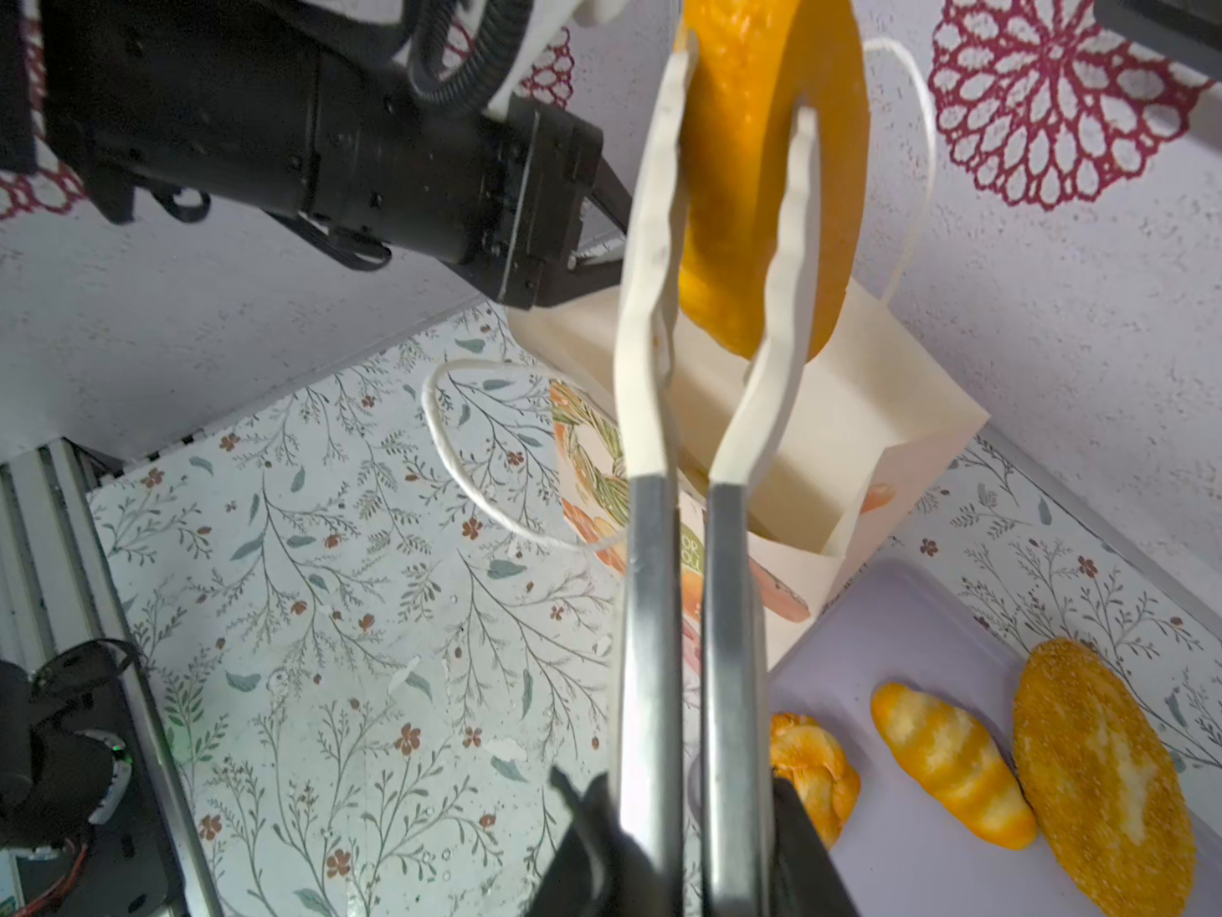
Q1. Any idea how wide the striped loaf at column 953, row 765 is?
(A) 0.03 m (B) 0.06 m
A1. B

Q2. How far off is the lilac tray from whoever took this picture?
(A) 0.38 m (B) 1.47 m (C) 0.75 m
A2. A

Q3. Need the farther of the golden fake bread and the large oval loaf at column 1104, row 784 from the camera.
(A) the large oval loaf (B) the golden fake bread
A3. A

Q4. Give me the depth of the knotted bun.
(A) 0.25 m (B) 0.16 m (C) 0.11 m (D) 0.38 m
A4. D

